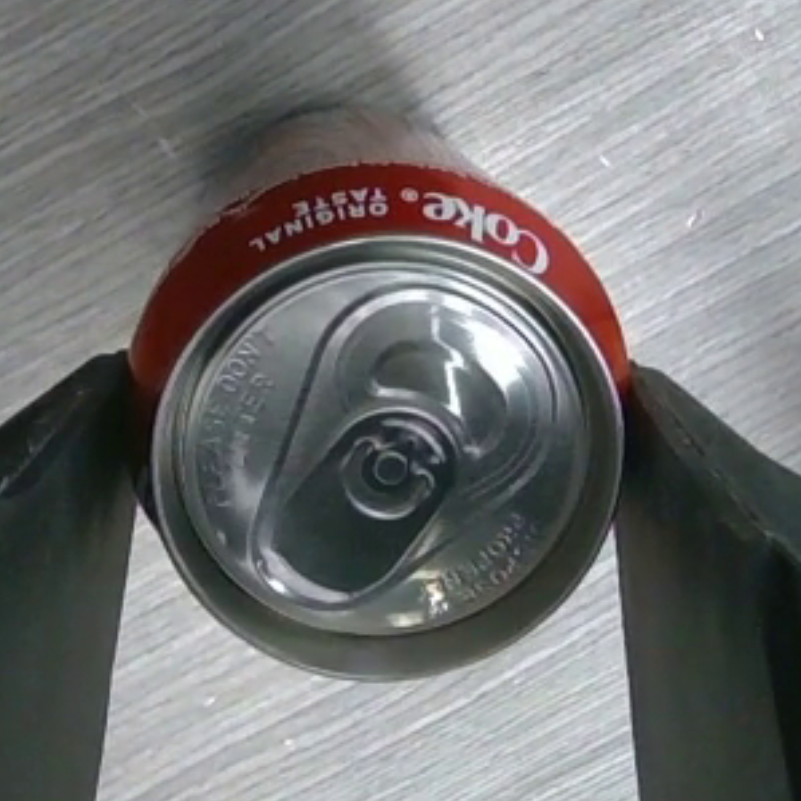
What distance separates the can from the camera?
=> Its depth is about 11.8 cm.
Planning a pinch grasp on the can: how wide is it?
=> It measures about 6.1 cm.
